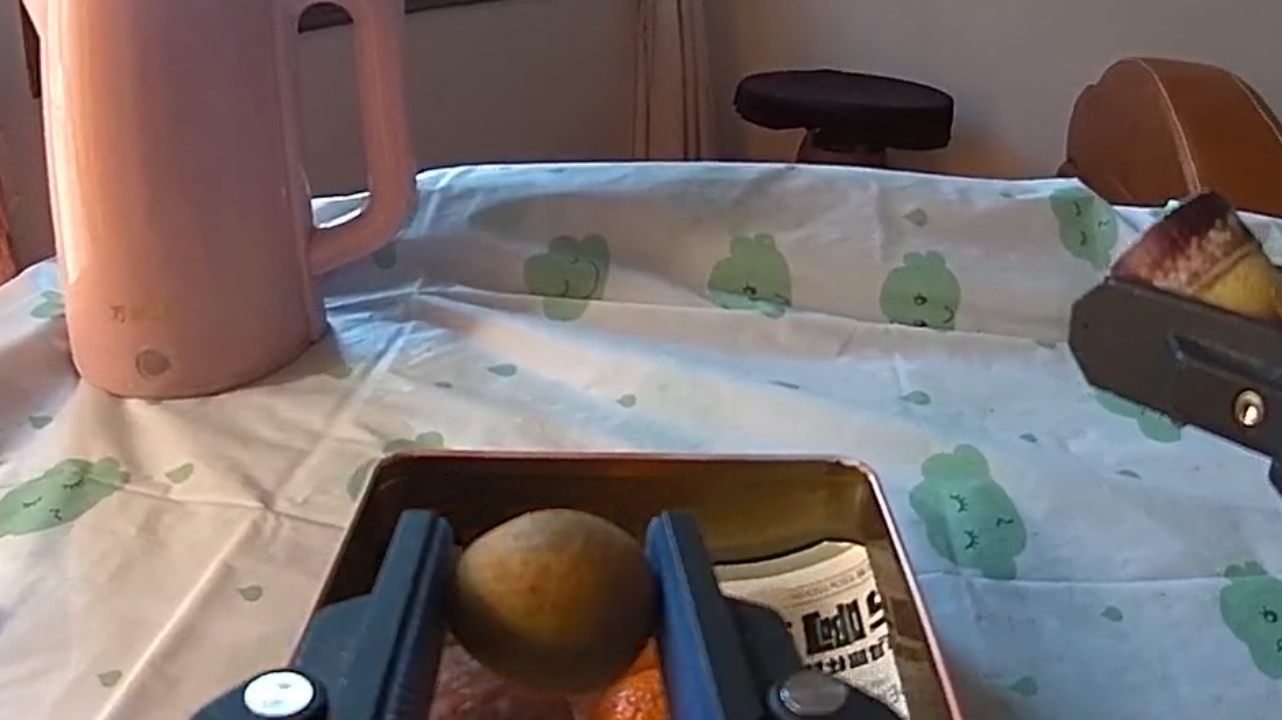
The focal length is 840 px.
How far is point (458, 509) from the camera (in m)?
0.253
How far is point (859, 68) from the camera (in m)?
2.343
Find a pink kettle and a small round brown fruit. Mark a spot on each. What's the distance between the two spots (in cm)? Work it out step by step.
Pink kettle: pixel (188, 246), depth ≈ 35.1 cm
Small round brown fruit: pixel (553, 596), depth ≈ 10.0 cm
Difference in the image plane ≈ 17.7 cm
Depth difference = 35.1 − 10.0 = 25.1 cm
Total distance = √(difference in the image plane² + depth difference²) = √(17.7² + 25.1²) = 30.7 cm
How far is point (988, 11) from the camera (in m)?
2.081
